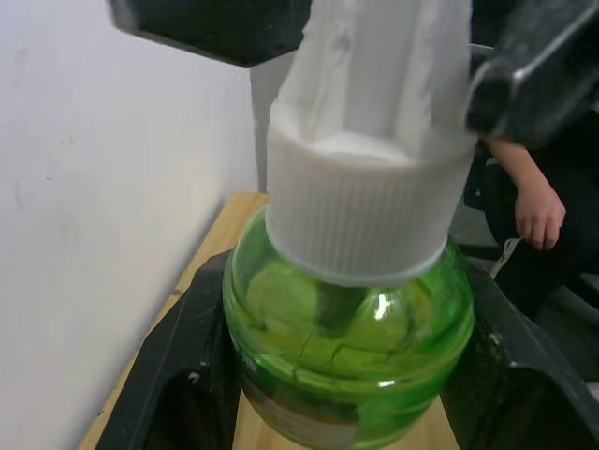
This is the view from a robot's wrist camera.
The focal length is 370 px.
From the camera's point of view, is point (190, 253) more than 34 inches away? no
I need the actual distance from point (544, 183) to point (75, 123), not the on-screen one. approximately 76.4 centimeters
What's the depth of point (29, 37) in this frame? approximately 22.2 centimeters
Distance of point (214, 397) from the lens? approximately 5.7 centimeters
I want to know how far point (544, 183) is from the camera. approximately 69.6 centimeters
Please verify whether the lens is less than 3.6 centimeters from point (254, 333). no
